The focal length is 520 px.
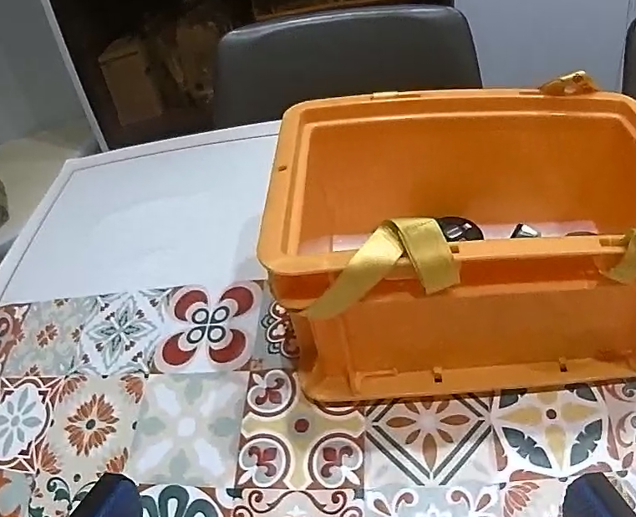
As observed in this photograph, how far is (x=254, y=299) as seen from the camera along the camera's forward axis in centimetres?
46.0

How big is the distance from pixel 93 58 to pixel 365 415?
1.149 metres

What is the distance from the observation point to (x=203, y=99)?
1.261 m

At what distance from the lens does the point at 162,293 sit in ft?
1.594

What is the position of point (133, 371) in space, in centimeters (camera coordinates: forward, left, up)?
(42.2, 16.3, -9.5)

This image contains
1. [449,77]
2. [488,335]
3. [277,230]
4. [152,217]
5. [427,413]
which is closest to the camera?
[277,230]

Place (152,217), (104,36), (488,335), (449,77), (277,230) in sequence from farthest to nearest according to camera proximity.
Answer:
(104,36) → (449,77) → (152,217) → (488,335) → (277,230)

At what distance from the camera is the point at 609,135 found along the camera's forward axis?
379mm

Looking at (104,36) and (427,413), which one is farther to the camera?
(104,36)

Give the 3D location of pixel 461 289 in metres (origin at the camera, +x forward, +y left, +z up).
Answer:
(0.276, -0.079, -0.016)

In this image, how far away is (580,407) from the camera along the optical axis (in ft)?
1.085

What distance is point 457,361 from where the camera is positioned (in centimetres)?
34.7

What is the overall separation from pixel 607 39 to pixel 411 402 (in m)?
0.982

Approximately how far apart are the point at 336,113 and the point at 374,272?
0.611 feet

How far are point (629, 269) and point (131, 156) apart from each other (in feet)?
2.151

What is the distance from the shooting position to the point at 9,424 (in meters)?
0.402

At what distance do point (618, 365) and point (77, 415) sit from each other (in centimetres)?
44.5

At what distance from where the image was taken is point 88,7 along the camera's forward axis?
106.5 cm

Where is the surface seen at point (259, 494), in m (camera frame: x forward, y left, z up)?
(0.326, 0.042, -0.161)

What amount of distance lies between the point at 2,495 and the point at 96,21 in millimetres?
1136

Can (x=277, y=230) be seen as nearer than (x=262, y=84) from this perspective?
Yes

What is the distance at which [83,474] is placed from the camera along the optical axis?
356 millimetres
